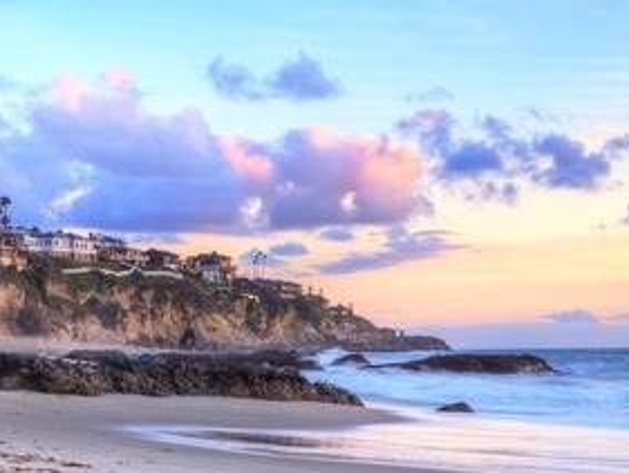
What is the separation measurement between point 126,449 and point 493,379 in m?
40.3

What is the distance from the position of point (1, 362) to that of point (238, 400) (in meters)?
5.12

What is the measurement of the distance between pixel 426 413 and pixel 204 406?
264 inches

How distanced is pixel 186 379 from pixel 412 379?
1007 inches

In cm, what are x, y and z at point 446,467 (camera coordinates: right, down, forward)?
(154, 269, 1403)

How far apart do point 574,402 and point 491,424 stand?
12378 mm

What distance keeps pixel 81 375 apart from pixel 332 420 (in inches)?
202

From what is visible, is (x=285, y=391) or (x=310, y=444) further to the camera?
(x=285, y=391)

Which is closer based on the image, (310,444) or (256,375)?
(310,444)

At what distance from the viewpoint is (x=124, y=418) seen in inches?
753

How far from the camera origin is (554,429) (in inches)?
922

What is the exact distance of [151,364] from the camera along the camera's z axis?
26973mm

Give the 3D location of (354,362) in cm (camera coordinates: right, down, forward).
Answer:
(246, 764, 7332)

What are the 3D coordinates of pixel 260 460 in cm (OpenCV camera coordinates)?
(-59, 248, 1336)

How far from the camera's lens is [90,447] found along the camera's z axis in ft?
42.4

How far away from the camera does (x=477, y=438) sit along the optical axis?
64.9ft

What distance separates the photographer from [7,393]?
70.1 ft

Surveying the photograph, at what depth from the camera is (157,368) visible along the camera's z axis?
2669 centimetres

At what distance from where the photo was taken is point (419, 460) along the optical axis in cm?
1491

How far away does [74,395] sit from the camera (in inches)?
902
